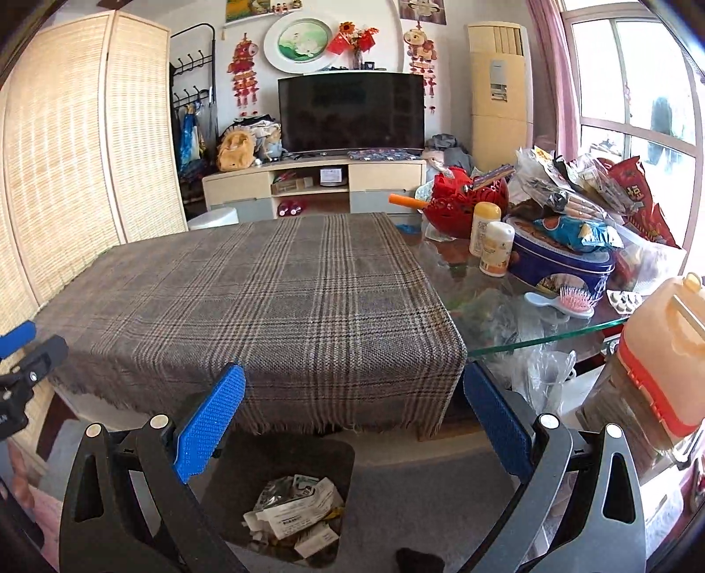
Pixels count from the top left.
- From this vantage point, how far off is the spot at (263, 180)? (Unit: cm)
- 157.4 cm
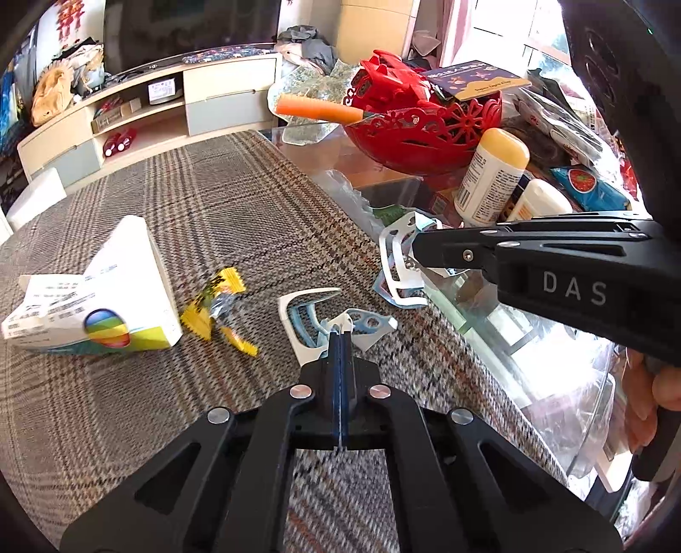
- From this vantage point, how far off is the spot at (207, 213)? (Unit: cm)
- 20.1 cm
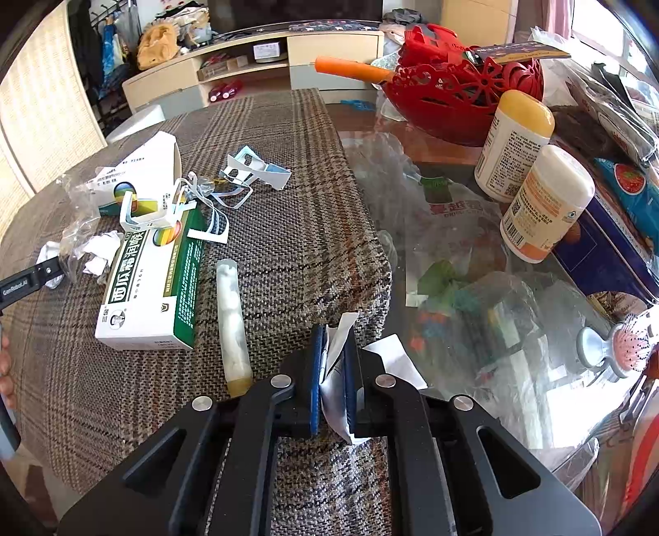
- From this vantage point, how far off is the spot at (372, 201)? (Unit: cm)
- 31.9 cm
